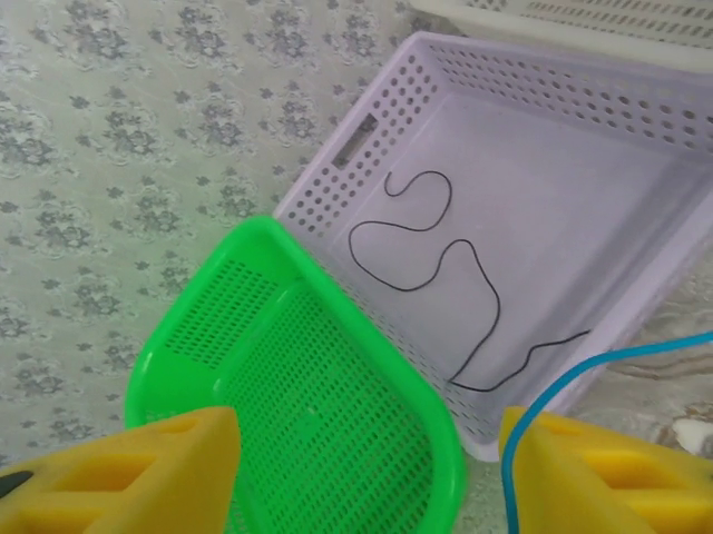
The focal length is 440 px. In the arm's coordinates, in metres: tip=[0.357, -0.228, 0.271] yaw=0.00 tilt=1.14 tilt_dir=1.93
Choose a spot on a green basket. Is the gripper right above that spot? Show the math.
Green basket: pixel (352, 450)
Where the gripper would land: (618, 505)
Gap right in the image ≈ -0.197 m
Gap up in the image ≈ 0.051 m
Image right, in the arm's axes = (cos(yaw), sin(yaw)) = (cos(0.00), sin(0.00)) = (1.000, 0.000)
Image up, in the arm's axes = (-sin(yaw), cos(yaw)) = (0.000, 1.000)
Move = gap right · image right + gap up · image up = -0.197 · (1.000, 0.000) + 0.051 · (0.000, 1.000) = (-0.197, 0.051) m
New position = tip + move = (0.357, -0.228) + (-0.197, 0.051) = (0.160, -0.177) m
Distance to move = √((-0.197)² + 0.051²) = 0.203 m
Lined up (within 0.02 m)? 0.203 ≥ 0.02, so no
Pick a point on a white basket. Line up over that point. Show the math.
White basket: pixel (575, 158)
Where the gripper would land: (618, 505)
Gap right in the image ≈ 0.042 m (measured parallel to the ground, though from here the point appears left of the landing spot)
Gap up in the image ≈ 0.257 m
Image right, in the arm's axes = (cos(yaw), sin(yaw)) = (cos(0.00), sin(0.00)) = (1.000, 0.000)
Image up, in the arm's axes = (-sin(yaw), cos(yaw)) = (0.000, 1.000)
Move = gap right · image right + gap up · image up = 0.042 · (1.000, 0.000) + 0.257 · (0.000, 1.000) = (0.042, 0.257) m
New position = tip + move = (0.357, -0.228) + (0.042, 0.257) = (0.399, 0.029) m
Distance to move = √(0.042² + 0.257²) = 0.260 m
Lined up before the move (within 0.02 m)? 0.260 ≥ 0.02, so no
